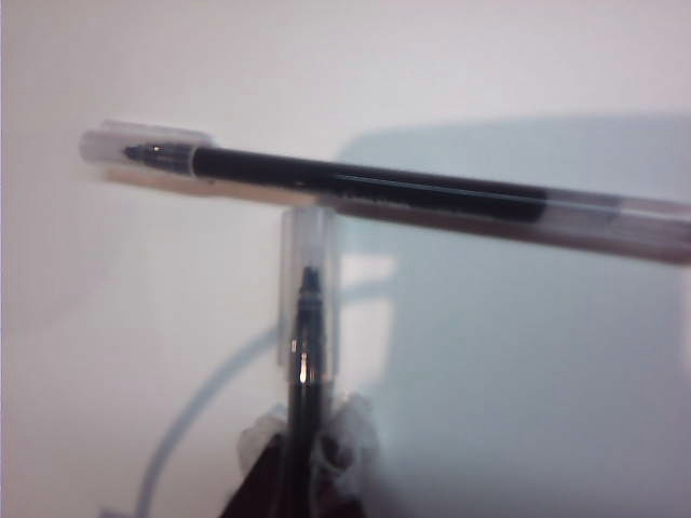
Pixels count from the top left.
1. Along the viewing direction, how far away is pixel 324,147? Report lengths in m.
0.093 meters, roughly.
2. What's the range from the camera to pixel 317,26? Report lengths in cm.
It's about 9.4 centimeters away.
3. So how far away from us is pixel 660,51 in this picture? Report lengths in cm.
Roughly 7.5 centimeters.
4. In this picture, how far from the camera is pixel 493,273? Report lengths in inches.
It's 3.2 inches away.
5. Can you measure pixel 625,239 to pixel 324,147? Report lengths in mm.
About 54 millimeters, straight-line.
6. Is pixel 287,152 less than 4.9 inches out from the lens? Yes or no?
Yes.
